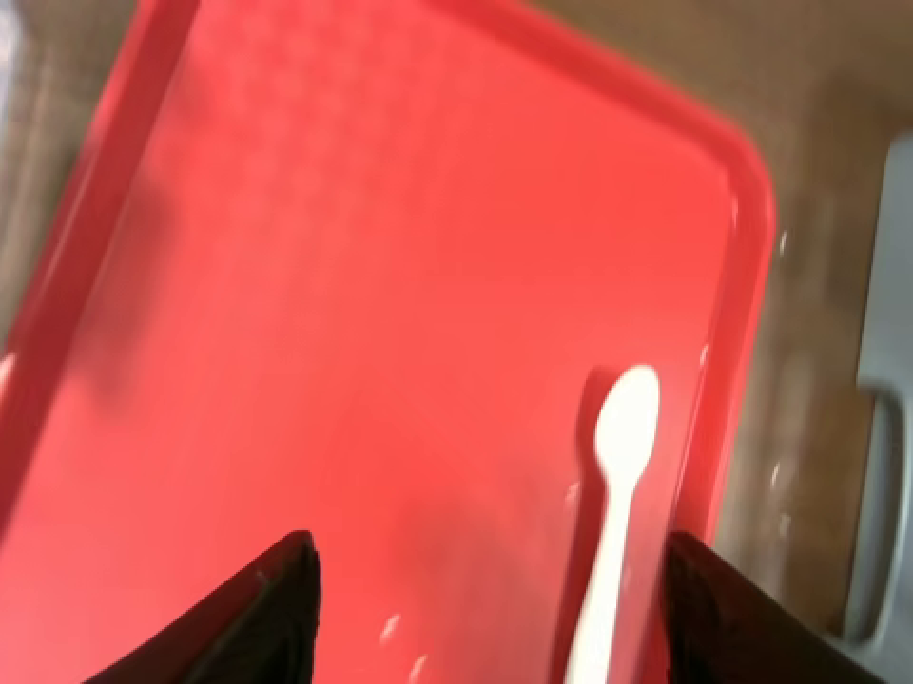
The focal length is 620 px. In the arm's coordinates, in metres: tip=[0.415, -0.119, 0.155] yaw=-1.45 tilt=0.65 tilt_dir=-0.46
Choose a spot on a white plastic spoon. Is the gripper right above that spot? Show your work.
White plastic spoon: at (628, 418)
Going straight down, the gripper lands at: (331, 452)
Gap right in the image ≈ 0.134 m
Gap up in the image ≈ 0.013 m
Image right, in the arm's axes = (cos(yaw), sin(yaw)) = (cos(-1.45), sin(-1.45)) = (0.121, -0.993)
Image up, in the arm's axes = (-sin(yaw), cos(yaw)) = (0.993, 0.121)
Move = gap right × image right + gap up × image up = 0.134 × (0.121, -0.993) + 0.013 × (0.993, 0.121) = (0.029, -0.131) m
Goal = tip + move = (0.415, -0.119) + (0.029, -0.131) = (0.444, -0.250) m
Distance to move = √(0.029² + (-0.131)²) = 0.134 m
Lined up (within 0.02 m)? 0.134 ≥ 0.02, so no
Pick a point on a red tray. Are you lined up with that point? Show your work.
Red tray: at (407, 217)
Going straight down, the gripper lands at: (331, 452)
Gap right in the image ≈ 0.028 m
Gap up in the image ≈ 0.099 m
Image right, in the arm's axes = (cos(yaw), sin(yaw)) = (cos(-1.45), sin(-1.45)) = (0.121, -0.993)
Image up, in the arm's axes = (-sin(yaw), cos(yaw)) = (0.993, 0.121)
Move = gap right × image right + gap up × image up = 0.028 × (0.121, -0.993) + 0.099 × (0.993, 0.121) = (0.102, -0.016) m
Goal = tip + move = (0.415, -0.119) + (0.102, -0.016) = (0.517, -0.135) m
Distance to move = √(0.102² + (-0.016)²) = 0.103 m
Lined up (within 0.02 m)? 0.103 ≥ 0.02, so no
